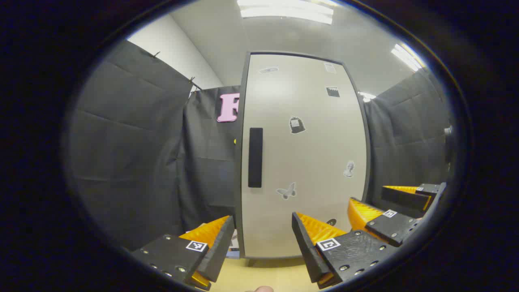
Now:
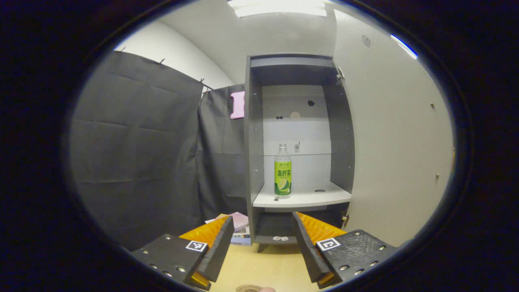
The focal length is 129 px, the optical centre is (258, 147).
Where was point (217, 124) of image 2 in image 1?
[203, 127]
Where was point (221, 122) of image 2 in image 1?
[207, 125]
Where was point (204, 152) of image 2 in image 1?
[186, 156]
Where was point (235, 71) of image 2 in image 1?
[227, 72]
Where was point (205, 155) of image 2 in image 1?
[187, 158]
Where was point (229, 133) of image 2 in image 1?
[214, 137]
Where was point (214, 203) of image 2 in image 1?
[195, 211]
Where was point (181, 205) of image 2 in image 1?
[160, 210]
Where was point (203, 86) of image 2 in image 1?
[193, 85]
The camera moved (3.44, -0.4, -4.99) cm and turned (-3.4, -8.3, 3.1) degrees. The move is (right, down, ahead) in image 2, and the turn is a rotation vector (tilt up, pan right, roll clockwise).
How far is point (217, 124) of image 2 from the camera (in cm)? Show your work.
Same point in image 1: (203, 127)
Lens distortion: too large to triangulate
Depth ≈ 114.4 cm
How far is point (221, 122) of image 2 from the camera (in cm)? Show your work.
Same point in image 1: (207, 125)
Lens distortion: too large to triangulate
Depth ≈ 115.1 cm
